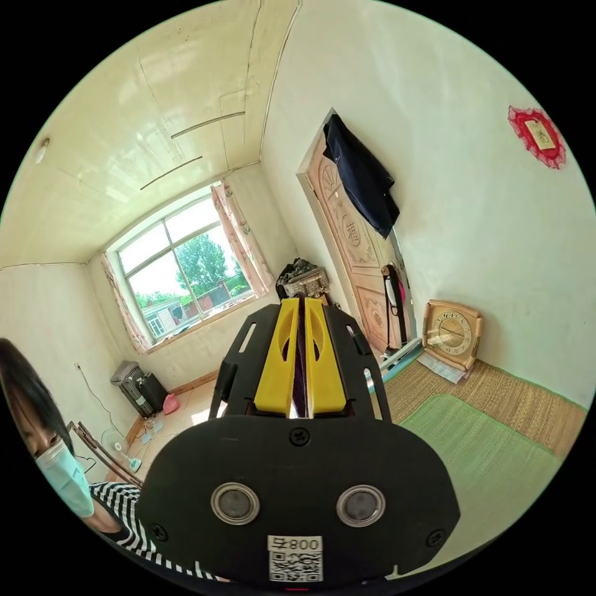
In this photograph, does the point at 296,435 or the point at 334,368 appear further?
the point at 334,368

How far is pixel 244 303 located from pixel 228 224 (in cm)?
105.3

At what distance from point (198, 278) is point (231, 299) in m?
0.54

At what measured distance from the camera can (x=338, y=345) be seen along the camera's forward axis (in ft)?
0.27

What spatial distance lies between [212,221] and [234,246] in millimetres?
499

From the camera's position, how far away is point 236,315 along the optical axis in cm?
228.9

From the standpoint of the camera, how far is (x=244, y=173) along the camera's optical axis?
1795 millimetres

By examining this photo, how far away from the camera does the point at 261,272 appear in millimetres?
2158

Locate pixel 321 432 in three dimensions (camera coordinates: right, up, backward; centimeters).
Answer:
(0.7, -4.0, -4.5)

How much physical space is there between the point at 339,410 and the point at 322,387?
0.038ft

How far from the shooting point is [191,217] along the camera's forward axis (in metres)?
1.92

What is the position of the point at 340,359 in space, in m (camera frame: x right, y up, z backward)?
(0.019, -0.025, -0.075)

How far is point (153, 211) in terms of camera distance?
150.9cm

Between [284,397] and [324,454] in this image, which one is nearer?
[324,454]

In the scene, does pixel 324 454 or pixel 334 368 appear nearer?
pixel 324 454

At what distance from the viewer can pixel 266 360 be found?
7.5 cm

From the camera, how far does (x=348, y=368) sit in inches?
2.82

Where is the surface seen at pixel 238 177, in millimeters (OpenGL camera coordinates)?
(-769, 1591, -1790)

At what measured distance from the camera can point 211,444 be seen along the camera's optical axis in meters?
0.04

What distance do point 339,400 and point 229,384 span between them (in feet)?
0.15
